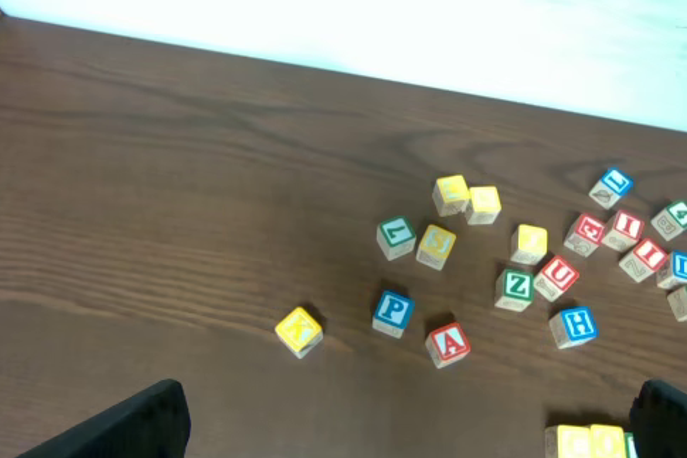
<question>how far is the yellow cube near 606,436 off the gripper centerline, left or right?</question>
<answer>Right 173 millimetres</answer>
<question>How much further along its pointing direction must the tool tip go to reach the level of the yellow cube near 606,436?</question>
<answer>Around 212 millimetres</answer>
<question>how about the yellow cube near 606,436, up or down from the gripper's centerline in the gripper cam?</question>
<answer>Down</answer>
